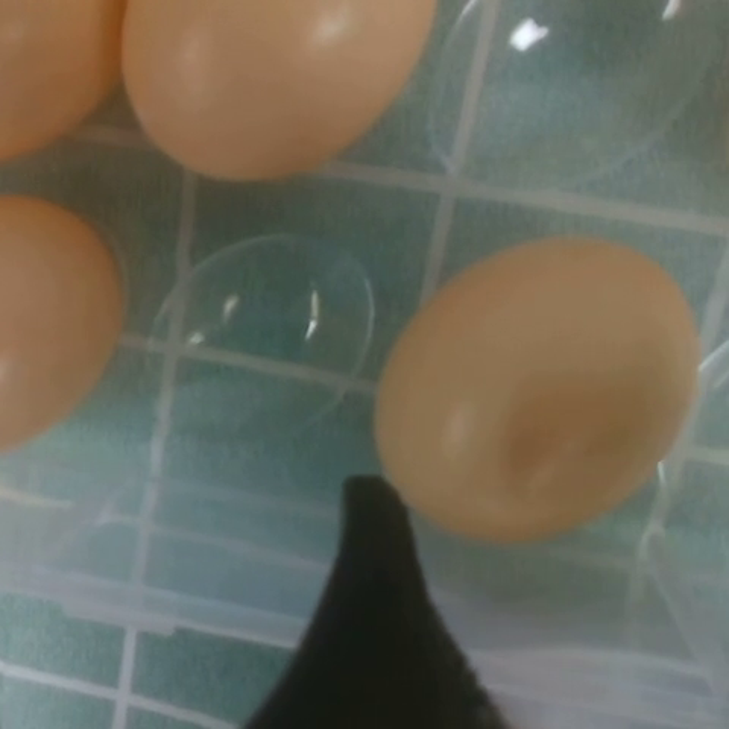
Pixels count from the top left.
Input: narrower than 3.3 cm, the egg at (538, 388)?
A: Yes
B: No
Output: B
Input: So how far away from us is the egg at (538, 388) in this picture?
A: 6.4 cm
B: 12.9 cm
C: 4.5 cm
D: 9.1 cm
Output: B
